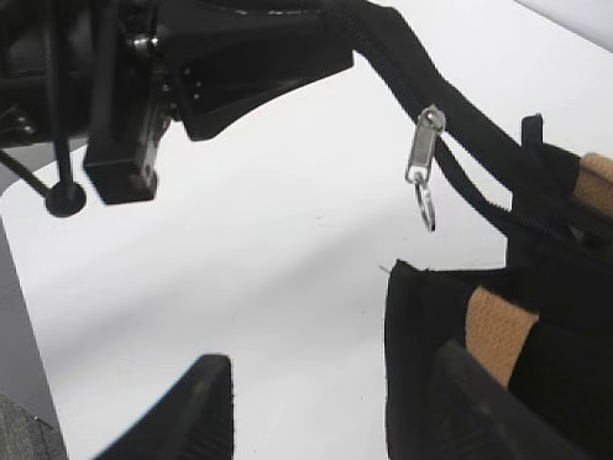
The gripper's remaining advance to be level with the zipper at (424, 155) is 13.9 cm.
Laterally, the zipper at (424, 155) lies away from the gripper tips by 4.0 cm to the right.
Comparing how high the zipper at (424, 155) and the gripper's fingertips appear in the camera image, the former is higher.
